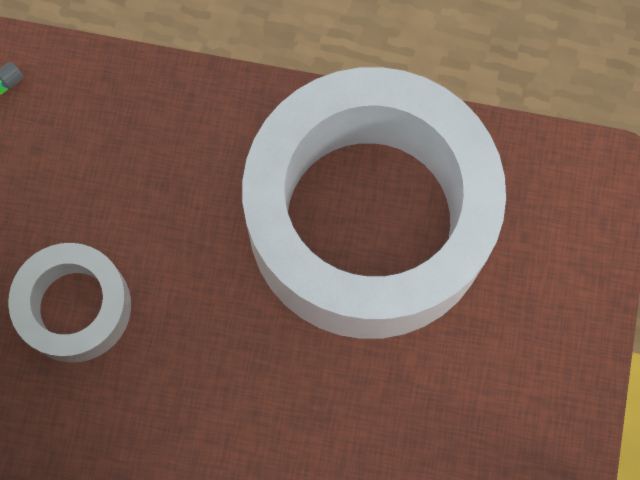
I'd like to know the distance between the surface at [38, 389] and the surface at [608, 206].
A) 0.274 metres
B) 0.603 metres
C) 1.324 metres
A

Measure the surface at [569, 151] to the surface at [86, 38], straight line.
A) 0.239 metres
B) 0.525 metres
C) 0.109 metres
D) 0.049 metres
A

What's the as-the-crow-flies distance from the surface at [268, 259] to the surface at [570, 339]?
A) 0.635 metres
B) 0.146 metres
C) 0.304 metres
B

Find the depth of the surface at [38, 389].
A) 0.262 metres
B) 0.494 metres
B

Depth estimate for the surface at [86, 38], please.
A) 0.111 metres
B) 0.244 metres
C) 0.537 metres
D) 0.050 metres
C

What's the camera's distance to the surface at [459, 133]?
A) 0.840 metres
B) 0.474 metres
B

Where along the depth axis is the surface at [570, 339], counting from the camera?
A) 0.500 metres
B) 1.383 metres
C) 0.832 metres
A

